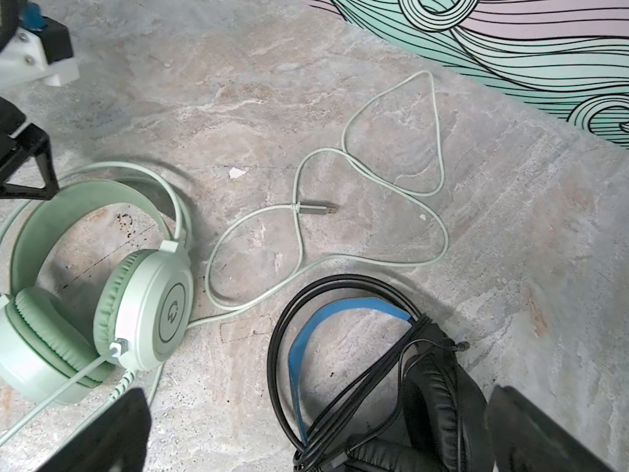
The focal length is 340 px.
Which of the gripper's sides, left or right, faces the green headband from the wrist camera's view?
left

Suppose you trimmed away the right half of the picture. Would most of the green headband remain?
yes

